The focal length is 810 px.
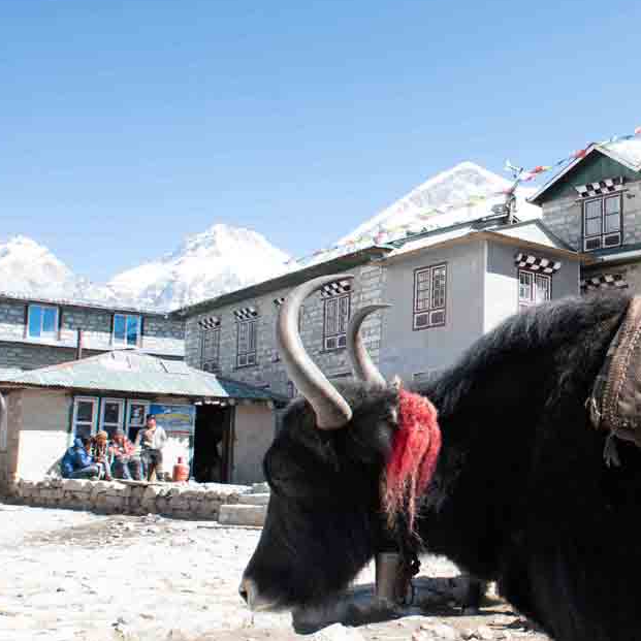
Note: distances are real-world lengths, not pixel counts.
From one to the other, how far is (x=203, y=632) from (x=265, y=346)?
747 inches

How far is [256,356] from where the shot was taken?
24.7m

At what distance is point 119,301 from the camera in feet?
128

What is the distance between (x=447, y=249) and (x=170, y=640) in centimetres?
1514

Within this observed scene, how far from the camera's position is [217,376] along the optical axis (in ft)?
84.0

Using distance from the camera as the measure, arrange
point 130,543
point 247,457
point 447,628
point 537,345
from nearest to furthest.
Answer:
point 537,345 < point 447,628 < point 130,543 < point 247,457

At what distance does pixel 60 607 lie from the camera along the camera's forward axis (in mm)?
6288

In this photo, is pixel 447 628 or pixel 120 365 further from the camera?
pixel 120 365

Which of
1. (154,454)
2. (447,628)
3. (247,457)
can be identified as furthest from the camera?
(247,457)

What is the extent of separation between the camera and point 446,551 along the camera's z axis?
2.45 meters

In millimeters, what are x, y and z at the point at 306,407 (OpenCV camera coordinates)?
(-46, 285, 2621)

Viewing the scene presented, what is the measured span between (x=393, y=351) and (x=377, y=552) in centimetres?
1785

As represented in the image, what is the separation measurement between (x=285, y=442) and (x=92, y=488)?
551 inches

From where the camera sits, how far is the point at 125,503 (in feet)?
48.6

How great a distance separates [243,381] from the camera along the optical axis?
25047mm

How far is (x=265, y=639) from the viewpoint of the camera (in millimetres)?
5331

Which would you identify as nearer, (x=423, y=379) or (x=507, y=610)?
(x=423, y=379)

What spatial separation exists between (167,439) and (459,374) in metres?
19.7

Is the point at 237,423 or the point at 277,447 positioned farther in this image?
the point at 237,423

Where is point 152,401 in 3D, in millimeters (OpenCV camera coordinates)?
(-4598, 2235, 22320)

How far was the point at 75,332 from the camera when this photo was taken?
37.0 m

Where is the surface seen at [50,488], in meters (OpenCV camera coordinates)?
(-5.60, 3.51, 16.87)

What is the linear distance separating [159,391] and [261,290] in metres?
5.06
